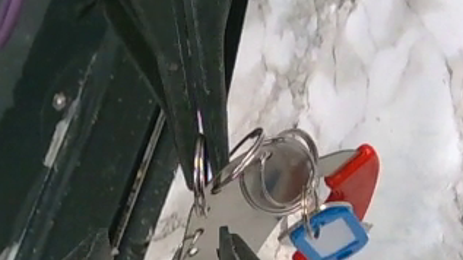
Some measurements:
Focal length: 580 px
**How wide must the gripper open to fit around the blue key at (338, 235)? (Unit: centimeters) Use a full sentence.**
The width across the blue key at (338, 235) works out to 2.1 cm.

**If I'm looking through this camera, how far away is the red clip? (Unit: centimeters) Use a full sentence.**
From the lens, the red clip is about 19.4 cm away.

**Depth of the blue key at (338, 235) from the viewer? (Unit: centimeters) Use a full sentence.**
The camera depth at the blue key at (338, 235) is 18.4 cm.

